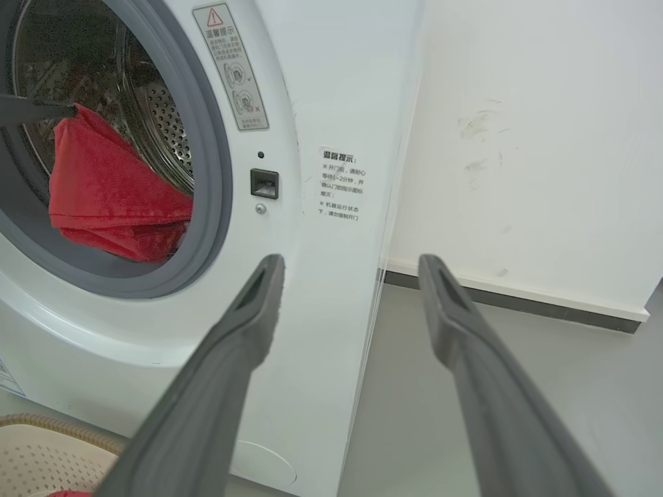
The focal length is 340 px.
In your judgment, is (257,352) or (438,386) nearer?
(257,352)

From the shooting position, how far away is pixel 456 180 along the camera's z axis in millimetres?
804

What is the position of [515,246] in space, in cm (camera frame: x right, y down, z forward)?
(46.2, -0.5, 83.9)

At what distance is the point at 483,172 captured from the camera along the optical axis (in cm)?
77.8

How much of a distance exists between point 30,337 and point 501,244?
0.926 meters

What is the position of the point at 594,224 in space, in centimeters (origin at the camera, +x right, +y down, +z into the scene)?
(61.3, -5.6, 76.1)

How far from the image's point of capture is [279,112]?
24.3 centimetres

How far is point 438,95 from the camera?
723 millimetres

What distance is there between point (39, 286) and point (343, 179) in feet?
1.415

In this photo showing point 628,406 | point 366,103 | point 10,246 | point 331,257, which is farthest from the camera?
point 628,406

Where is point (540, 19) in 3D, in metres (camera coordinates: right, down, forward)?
(0.392, -0.431, 0.606)

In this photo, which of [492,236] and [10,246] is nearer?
[10,246]

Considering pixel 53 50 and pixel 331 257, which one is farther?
pixel 53 50

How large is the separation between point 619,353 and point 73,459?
110.9 cm

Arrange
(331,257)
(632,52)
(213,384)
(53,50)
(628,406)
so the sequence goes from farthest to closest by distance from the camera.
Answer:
(628,406), (632,52), (53,50), (331,257), (213,384)

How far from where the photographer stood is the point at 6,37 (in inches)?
14.11

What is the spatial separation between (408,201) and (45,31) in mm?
730

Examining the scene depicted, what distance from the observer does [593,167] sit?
0.705 m

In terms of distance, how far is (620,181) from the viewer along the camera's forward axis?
70.2 cm

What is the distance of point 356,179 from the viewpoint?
232 mm

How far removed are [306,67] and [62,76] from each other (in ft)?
1.850

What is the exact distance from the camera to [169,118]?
0.716 meters

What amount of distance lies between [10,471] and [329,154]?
0.601 m
